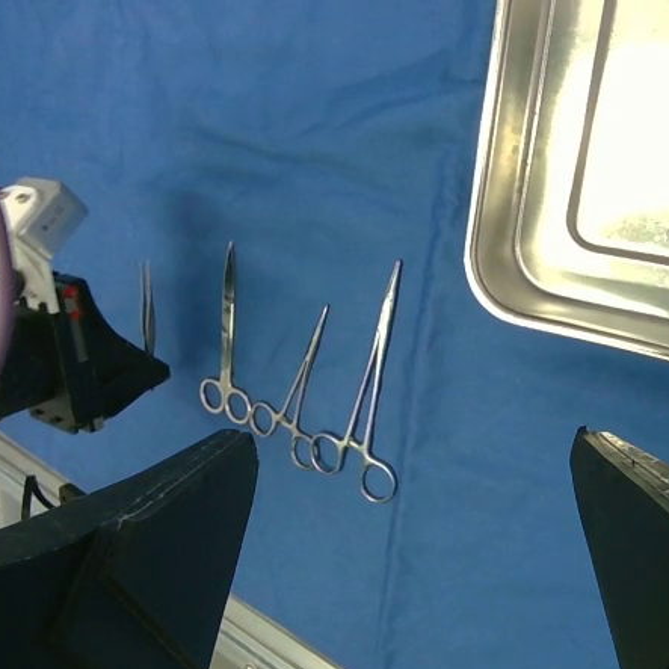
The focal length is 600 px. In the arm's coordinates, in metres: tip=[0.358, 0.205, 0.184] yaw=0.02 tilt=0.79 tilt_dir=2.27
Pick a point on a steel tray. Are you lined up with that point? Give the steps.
Steel tray: pixel (496, 198)
Where the gripper would land, going straight down: (566, 335)
Offset right in the image ≈ -0.044 m
Offset up in the image ≈ 0.055 m
Image right, in the arm's axes = (cos(yaw), sin(yaw)) = (cos(0.02), sin(0.02)) = (1.000, 0.020)
Image up, in the arm's axes = (-sin(yaw), cos(yaw)) = (-0.020, 1.000)
Move = offset right * image right + offset up * image up = -0.044 * (1.000, 0.020) + 0.055 * (-0.020, 1.000) = (-0.045, 0.054) m
Goal = tip + move = (0.358, 0.205) + (-0.045, 0.054) = (0.313, 0.259) m
Distance to move = sqrt((-0.045)^2 + 0.054^2) = 0.070 m
Lined up (within 0.02 m)? 0.070 >= 0.02, so no
